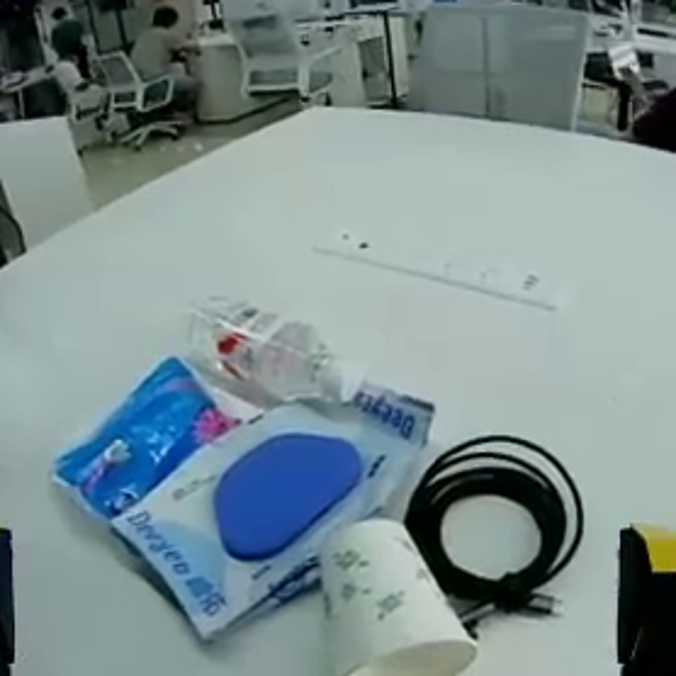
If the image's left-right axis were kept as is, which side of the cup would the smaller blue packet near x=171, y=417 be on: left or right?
Left
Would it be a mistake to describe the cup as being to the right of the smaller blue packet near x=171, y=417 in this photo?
No
